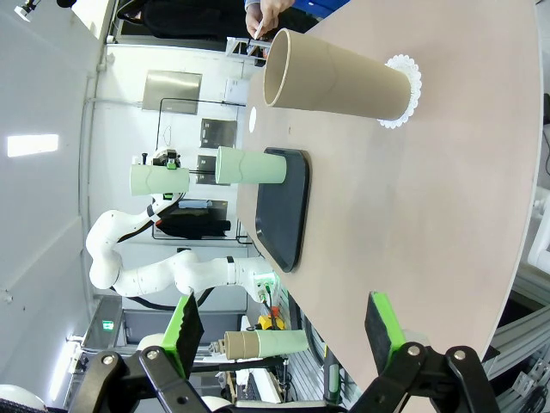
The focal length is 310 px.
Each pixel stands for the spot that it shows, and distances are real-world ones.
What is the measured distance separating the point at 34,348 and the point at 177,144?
320.7cm

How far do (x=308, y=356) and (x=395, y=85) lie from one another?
0.826 m

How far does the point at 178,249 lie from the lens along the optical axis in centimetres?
449.3

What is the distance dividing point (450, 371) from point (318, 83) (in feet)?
0.893

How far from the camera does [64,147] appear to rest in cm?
295.5

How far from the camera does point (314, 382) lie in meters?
0.841

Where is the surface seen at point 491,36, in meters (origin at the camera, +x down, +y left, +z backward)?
(-0.164, -0.196, -0.205)

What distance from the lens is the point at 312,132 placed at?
0.597m

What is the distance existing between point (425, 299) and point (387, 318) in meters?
0.224

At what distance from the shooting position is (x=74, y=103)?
3.025 meters

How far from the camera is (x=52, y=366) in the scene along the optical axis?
253.8 cm

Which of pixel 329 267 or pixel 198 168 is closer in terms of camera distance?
pixel 329 267

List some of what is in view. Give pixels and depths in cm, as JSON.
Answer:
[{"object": "brown cup", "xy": [335, 82], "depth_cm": 29.0}]

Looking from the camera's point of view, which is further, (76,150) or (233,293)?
(233,293)

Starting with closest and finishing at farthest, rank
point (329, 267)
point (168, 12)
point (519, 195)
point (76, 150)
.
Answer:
point (519, 195) → point (329, 267) → point (168, 12) → point (76, 150)

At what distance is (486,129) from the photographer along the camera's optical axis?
0.748ft

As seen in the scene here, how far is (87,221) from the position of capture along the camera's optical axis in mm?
3802

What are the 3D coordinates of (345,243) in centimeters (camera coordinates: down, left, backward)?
(4.3, -10.0, -46.7)
